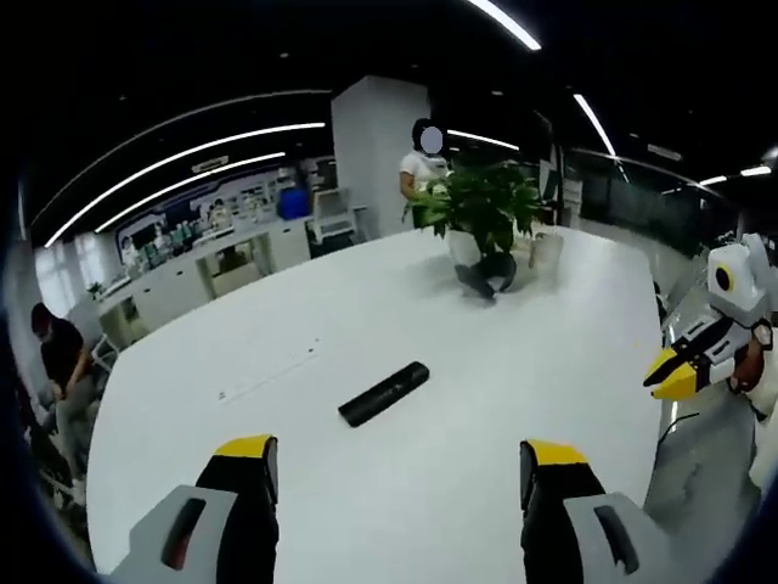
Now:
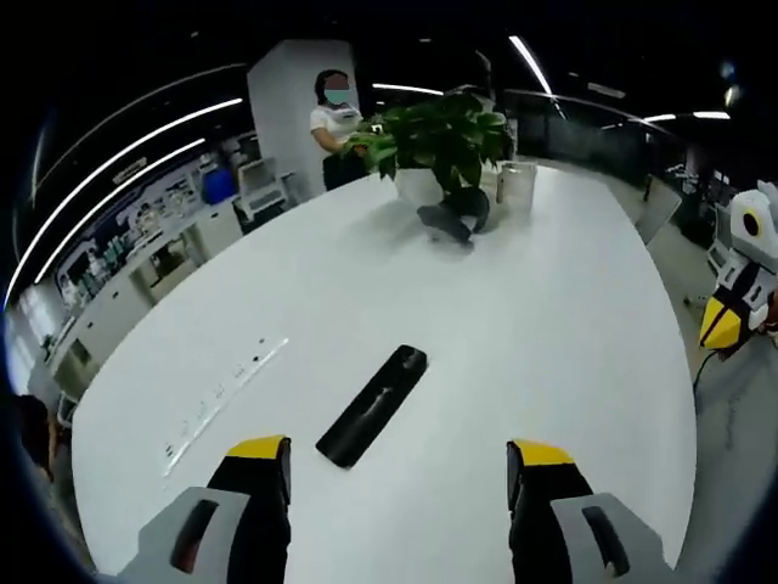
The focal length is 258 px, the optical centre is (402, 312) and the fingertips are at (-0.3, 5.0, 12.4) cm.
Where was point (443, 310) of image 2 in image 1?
[454, 345]
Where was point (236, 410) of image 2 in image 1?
[272, 388]
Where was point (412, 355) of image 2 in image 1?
[420, 370]
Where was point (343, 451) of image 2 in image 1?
[356, 416]
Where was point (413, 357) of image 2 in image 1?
[420, 371]
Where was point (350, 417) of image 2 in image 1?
[367, 398]
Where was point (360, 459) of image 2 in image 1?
[366, 425]
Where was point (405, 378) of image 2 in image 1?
[410, 383]
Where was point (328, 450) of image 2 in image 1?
[347, 413]
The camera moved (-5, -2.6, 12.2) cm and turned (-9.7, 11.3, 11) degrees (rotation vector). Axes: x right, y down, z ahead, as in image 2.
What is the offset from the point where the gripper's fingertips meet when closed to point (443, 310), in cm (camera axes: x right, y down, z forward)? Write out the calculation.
Same point in image 1: (454, 345)
Lens distortion: small
With the camera's turn undone = (454, 345) rotated by (9.7, -11.3, -11) degrees = (404, 296)
Disparity in x = 404 - 443 = -39 px
Pixels from centre = 404 - 402 = 2 px
Depth = (focal length * move right - pixels from centre * move ahead) / disparity = (258 * (-5) - 2 * 12.2) / (-39) = (-1290 - 24.4) / (-39) = -1314.4 / (-39) = 33.7 cm
Right of the camera = (x - centre x) * depth / focal length = (443 - 402) * 33.7 / 258 = 5.4 cm
Down from the camera = (y - centre y) * depth / focal length = (310 - 312) * 33.7 / 258 = -0.3 cm
From the fingertips = (right, down, depth) - fingertips = (5.4, -0.3, 33.7) - (-0.3, 5.0, 12.4) = (5.7, -5.3, 21.3) cm
If I closed now, would that point be between the fingertips? no
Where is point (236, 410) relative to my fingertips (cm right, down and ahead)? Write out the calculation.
Same point in image 1: (272, 388)
Lens distortion: too large to triangulate
Depth ≈ 25.6 cm
Right of the camera ≈ -20.7 cm
Down from the camera ≈ 12.3 cm
From the fingertips = (right, down, depth) - fingertips = (-20.7, 12.3, 25.6) - (-0.3, 5.0, 12.4) = (-20.4, 7.3, 13.2) cm
If I closed now, would that point be between the fingertips? no
